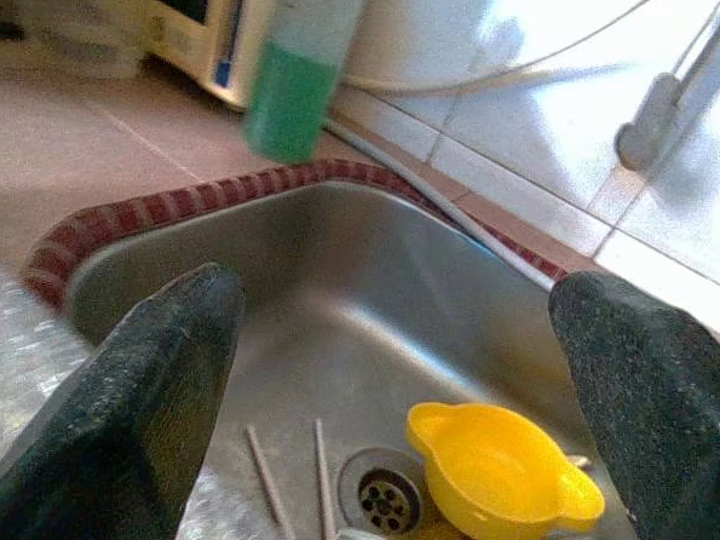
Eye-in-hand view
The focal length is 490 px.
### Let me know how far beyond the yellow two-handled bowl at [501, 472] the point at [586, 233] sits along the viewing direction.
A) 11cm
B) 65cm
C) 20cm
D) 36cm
A

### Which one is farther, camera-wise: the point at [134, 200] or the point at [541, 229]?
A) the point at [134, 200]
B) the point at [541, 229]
B

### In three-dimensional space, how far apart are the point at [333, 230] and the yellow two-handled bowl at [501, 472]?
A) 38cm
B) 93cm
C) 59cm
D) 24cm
D

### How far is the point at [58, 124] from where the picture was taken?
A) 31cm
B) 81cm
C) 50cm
A

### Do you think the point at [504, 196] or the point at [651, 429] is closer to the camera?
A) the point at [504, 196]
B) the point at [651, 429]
B

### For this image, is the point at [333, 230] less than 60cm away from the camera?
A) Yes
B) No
A

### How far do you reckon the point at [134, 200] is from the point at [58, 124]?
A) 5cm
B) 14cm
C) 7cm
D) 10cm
D

